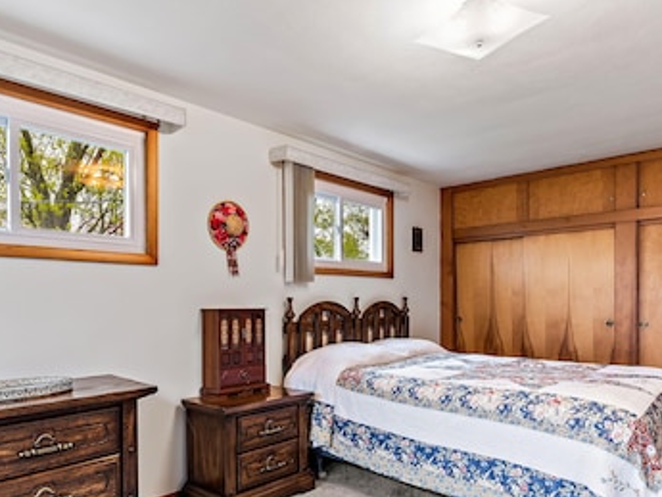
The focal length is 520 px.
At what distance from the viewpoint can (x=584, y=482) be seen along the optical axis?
2277 millimetres

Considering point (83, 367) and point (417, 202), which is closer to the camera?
point (83, 367)

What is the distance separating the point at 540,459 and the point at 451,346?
303 centimetres

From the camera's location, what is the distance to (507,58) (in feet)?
8.95

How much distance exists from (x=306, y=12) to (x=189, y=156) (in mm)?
1310

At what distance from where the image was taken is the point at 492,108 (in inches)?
134

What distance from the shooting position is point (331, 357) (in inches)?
137

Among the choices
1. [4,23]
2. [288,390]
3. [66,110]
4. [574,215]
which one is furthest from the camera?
[574,215]

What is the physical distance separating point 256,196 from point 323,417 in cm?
156

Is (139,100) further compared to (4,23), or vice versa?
(139,100)

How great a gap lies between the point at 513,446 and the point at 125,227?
95.0 inches

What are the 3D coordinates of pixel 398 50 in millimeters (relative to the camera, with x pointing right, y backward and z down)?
(316, -2623, -930)

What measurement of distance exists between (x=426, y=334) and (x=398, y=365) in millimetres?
1713

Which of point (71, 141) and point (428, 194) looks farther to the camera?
point (428, 194)

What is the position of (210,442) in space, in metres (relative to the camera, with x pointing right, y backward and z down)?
(-0.69, -2.84, 1.10)

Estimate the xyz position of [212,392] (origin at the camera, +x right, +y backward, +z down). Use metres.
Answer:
(-0.73, -3.08, 0.88)

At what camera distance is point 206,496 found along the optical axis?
2.78m

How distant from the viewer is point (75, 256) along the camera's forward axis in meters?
2.67

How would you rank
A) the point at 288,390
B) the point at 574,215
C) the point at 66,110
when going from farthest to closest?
1. the point at 574,215
2. the point at 288,390
3. the point at 66,110

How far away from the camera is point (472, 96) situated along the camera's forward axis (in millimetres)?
3221

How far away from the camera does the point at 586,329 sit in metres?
4.59

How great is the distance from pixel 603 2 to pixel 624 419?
1.74 m

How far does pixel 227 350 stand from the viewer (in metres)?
3.13
